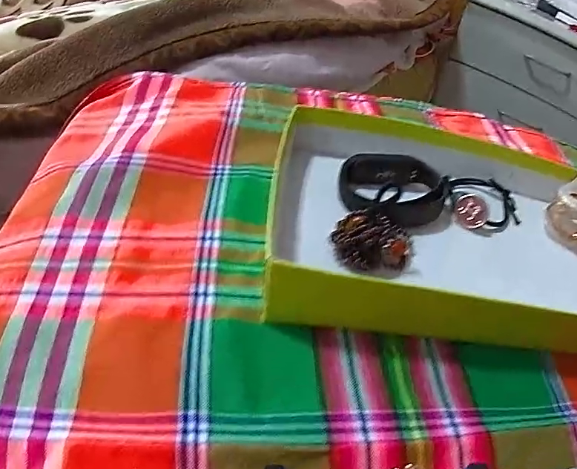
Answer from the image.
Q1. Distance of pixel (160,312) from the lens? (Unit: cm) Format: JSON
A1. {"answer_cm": 19}

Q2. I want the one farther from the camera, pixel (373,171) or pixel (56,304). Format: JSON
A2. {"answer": "pixel (373,171)"}

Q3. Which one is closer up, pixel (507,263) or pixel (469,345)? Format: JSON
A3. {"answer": "pixel (469,345)"}

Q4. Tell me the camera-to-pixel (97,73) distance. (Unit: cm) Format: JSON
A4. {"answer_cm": 43}

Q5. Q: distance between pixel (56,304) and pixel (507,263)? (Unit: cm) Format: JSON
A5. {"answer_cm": 23}

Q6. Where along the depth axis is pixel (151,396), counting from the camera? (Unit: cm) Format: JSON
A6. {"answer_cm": 16}

